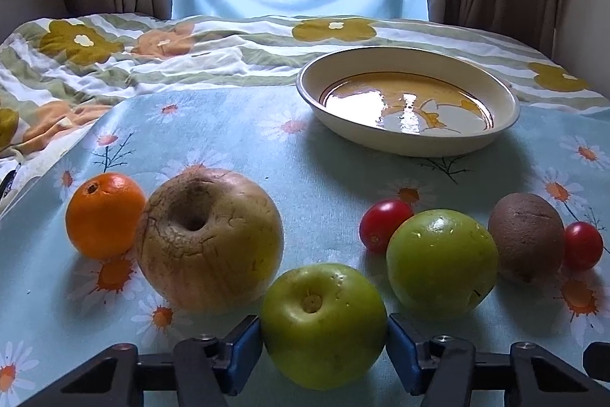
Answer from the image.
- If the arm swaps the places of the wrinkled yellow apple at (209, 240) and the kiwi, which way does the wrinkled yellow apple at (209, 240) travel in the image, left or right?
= right
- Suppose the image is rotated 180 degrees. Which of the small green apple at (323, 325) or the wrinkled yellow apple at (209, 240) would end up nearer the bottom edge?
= the wrinkled yellow apple
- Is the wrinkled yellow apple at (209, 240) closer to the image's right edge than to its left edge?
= no
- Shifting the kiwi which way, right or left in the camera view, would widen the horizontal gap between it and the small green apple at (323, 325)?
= right
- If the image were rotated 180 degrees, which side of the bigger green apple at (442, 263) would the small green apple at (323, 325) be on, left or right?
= right
